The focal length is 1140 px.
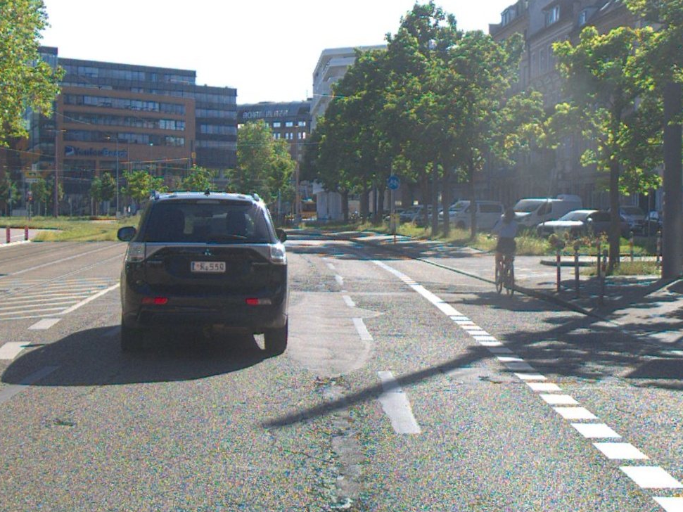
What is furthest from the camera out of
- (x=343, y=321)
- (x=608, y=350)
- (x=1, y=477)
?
(x=343, y=321)

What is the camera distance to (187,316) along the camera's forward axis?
11.0m

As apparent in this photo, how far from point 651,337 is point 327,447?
26.9 ft

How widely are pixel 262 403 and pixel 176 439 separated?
152 centimetres

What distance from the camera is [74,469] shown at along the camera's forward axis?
6.68 meters

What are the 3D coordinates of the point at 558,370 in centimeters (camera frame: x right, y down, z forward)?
(213, 108, 1121)

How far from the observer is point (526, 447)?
25.2 ft

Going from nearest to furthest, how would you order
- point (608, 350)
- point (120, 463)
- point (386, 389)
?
point (120, 463), point (386, 389), point (608, 350)

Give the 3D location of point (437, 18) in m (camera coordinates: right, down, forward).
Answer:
(4.89, -11.55, 57.55)

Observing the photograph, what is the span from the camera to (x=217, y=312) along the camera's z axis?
11092mm

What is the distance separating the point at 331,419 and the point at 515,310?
10.5 m

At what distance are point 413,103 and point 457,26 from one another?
11.5m

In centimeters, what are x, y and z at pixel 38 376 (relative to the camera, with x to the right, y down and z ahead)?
(-274, 104, 1039)

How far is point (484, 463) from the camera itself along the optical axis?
704 centimetres

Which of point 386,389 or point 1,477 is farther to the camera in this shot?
point 386,389

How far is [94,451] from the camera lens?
7.22 metres

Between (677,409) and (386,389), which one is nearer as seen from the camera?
(677,409)

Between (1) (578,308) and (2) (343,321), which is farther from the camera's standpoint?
(1) (578,308)

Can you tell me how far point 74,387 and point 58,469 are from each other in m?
3.11

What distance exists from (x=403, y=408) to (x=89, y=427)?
92.4 inches

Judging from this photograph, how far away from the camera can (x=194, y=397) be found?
9406 millimetres

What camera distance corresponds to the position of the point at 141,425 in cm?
806

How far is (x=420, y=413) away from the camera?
8579mm
